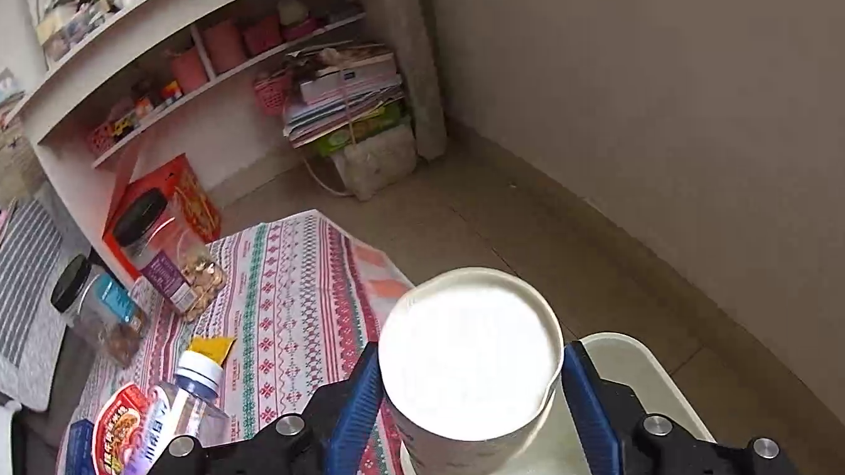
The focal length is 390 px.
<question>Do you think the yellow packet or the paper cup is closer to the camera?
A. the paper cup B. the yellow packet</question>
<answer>A</answer>
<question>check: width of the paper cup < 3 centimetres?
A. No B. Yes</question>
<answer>A</answer>
